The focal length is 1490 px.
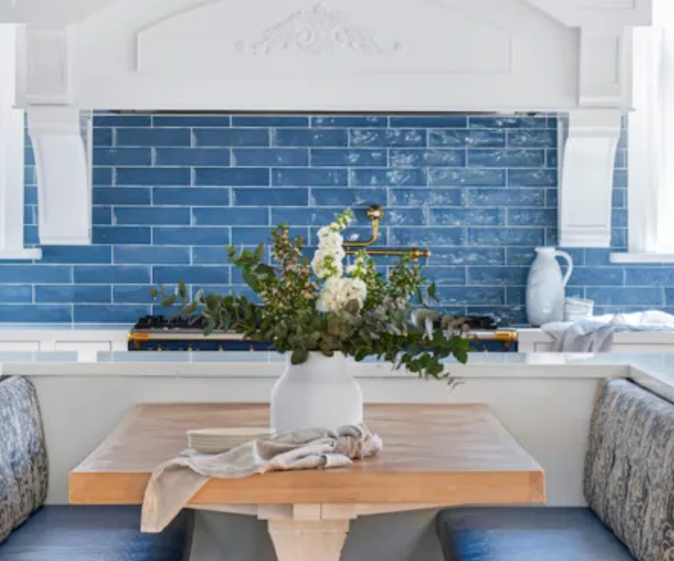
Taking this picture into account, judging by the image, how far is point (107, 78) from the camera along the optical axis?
5.37 meters

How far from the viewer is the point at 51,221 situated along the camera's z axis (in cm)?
576

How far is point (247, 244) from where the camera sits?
589 cm

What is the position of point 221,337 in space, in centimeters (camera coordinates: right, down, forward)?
(-41, 20, 528)

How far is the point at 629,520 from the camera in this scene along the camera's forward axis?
11.5 ft

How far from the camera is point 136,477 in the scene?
9.69 ft

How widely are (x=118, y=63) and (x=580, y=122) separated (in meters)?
1.71

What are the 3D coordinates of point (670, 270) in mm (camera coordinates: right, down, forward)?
(1308, -40, 5876)

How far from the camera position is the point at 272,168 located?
589 cm

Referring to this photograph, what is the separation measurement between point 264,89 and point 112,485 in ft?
8.75

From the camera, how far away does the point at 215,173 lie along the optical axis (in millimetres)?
5888

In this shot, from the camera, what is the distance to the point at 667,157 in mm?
6010

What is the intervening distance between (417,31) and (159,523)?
9.50 ft

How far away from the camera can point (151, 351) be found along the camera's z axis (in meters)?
4.76

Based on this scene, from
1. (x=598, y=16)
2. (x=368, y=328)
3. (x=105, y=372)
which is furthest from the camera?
(x=598, y=16)

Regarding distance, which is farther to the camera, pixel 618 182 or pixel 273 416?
pixel 618 182

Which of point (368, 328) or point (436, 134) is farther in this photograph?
point (436, 134)

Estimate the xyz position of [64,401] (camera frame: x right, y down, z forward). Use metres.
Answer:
(-0.74, 0.33, 4.09)

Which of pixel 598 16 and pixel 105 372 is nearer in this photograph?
pixel 105 372

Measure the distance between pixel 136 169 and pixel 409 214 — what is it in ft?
3.59

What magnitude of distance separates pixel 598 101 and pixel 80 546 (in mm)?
2714

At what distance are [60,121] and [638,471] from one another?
9.31ft

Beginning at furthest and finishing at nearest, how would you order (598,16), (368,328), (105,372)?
(598,16) > (105,372) > (368,328)
